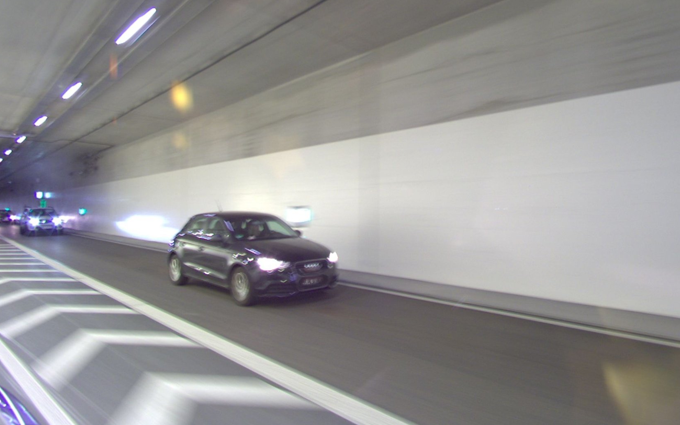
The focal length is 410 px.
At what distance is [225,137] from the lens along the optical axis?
547 inches

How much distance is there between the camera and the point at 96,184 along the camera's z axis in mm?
26109

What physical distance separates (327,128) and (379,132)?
1.71 m

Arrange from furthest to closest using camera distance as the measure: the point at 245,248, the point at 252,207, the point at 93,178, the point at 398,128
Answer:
the point at 93,178, the point at 252,207, the point at 398,128, the point at 245,248

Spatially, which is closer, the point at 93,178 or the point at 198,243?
the point at 198,243

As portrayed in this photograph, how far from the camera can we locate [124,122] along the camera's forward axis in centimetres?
1533

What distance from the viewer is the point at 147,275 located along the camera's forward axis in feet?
35.3

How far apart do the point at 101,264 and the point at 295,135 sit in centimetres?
768

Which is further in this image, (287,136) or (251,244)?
(287,136)

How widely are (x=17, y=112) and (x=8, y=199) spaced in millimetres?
62909

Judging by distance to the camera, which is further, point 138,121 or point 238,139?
point 138,121

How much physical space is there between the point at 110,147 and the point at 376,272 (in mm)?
18078

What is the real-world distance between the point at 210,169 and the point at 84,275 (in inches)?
209

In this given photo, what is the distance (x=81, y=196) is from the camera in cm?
2887

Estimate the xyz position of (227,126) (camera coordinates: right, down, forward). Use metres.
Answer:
(-3.81, -2.81, 13.81)

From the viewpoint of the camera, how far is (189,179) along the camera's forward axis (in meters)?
15.9

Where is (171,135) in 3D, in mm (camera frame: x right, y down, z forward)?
(-7146, -3187, 17326)

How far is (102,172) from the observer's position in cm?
2516

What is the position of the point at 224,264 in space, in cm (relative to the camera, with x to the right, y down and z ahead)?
(-189, 83, 674)

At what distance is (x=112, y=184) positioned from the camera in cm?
2346

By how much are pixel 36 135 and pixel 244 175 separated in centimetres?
1194

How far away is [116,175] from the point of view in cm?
2300

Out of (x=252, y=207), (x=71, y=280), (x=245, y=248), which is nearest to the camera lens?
(x=245, y=248)
